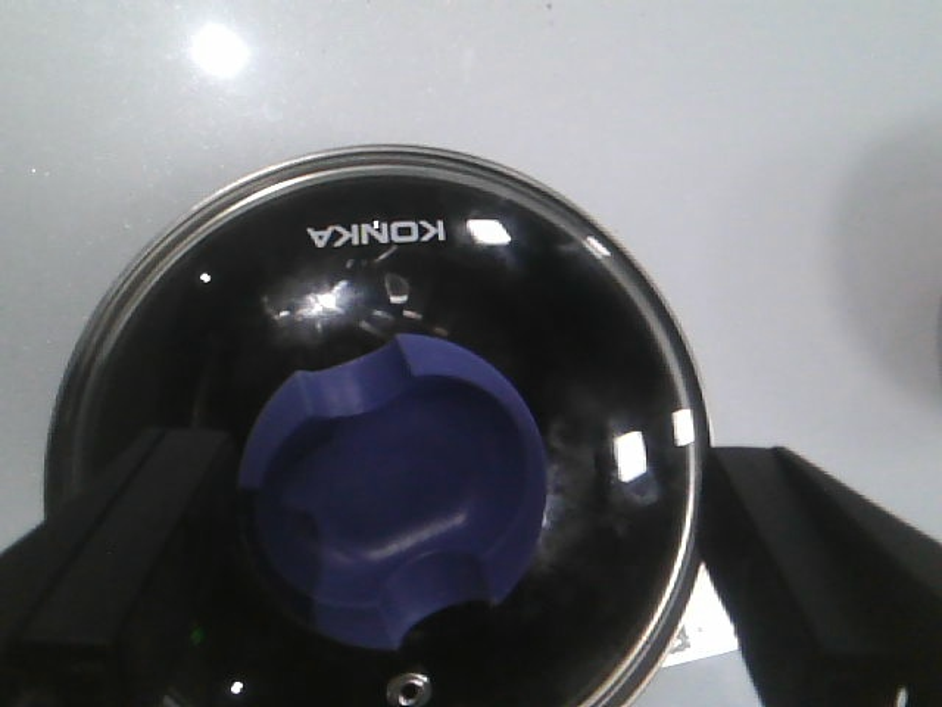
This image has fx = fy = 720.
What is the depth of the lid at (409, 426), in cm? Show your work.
True span ≈ 17.2 cm
Edge pixels: (54, 423), (706, 429)
Apparent span = √((706 - 54)² + (429 - 423)²) = 652 px
Distance = focal length · true span / apparent span = 720 · 17.2 / 652 = 19.0 cm
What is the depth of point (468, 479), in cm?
14.8
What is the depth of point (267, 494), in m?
0.143
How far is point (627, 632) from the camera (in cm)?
19.1
